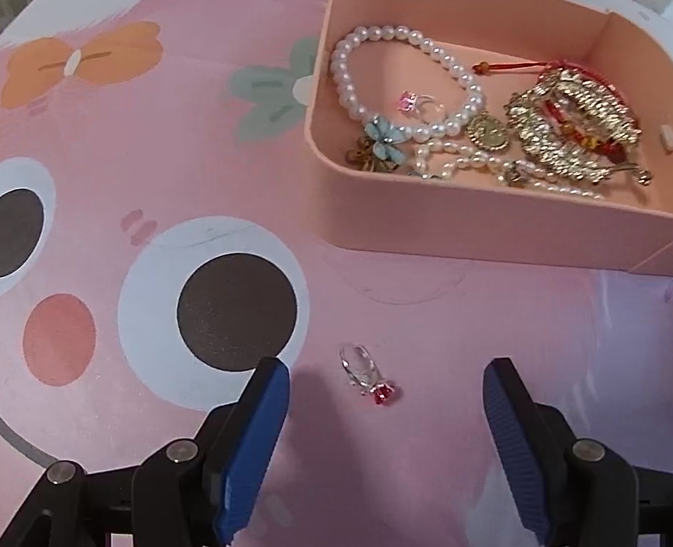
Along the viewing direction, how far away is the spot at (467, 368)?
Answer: Approx. 14.2 centimeters.
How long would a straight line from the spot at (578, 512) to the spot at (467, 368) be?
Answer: Approx. 8.3 centimeters.
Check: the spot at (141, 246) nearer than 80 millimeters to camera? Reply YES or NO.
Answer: NO.
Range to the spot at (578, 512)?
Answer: Approx. 6.0 centimeters.
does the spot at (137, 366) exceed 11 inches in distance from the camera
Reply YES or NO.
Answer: NO.
